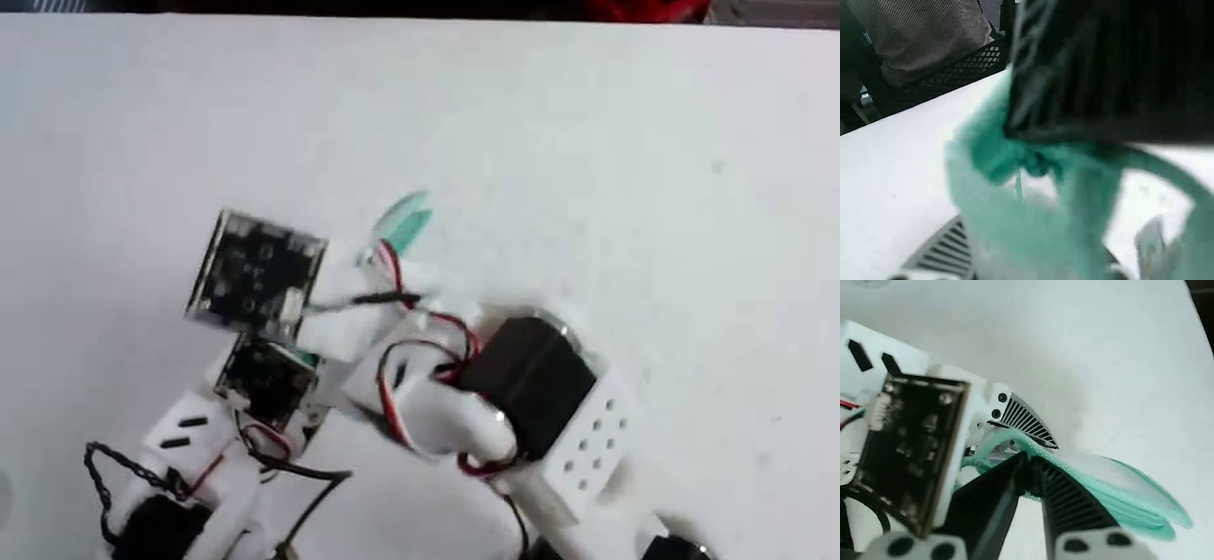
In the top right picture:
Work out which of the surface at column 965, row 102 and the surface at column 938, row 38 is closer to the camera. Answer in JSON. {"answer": "surface at column 965, row 102"}
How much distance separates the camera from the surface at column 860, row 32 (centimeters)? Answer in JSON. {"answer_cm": 78.8}
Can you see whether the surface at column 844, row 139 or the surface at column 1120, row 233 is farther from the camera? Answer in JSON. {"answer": "surface at column 844, row 139"}
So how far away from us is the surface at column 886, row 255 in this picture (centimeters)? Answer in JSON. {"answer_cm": 27.0}
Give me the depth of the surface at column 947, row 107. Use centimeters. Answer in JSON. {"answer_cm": 45.5}
